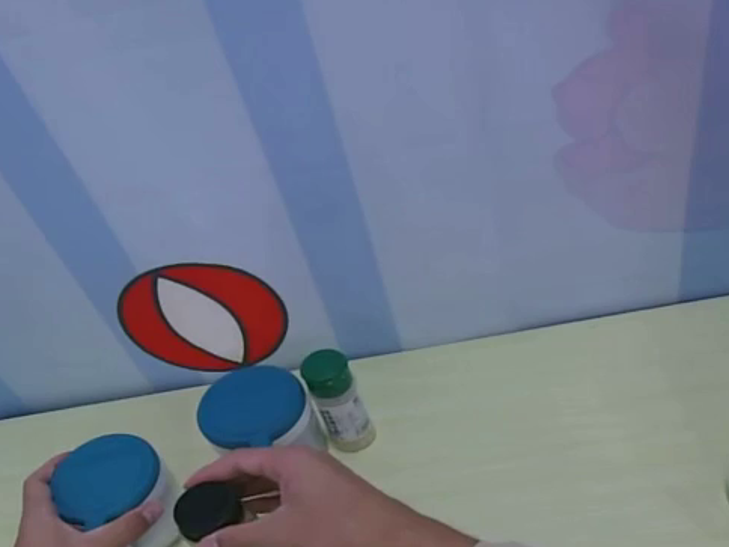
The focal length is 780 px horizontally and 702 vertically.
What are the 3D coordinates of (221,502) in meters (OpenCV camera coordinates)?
(-0.093, 0.163, 0.483)

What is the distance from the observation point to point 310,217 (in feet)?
1.918

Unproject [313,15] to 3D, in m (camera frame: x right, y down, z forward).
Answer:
(-0.032, -0.166, 0.483)

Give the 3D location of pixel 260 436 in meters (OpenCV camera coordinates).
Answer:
(-0.075, 0.128, 0.541)

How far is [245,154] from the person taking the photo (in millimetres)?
541

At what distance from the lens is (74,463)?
55.3 centimetres

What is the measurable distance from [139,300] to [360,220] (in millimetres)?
198

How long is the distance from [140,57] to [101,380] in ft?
1.160

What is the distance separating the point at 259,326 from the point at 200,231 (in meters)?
0.119

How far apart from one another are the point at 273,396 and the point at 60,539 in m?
0.183

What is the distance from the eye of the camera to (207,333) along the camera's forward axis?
26.19 inches

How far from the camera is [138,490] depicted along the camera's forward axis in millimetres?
531

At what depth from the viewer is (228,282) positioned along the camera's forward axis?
2.062 feet

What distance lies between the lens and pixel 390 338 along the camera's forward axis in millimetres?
684

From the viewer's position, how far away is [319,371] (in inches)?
22.13

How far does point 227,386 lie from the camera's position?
0.582 m
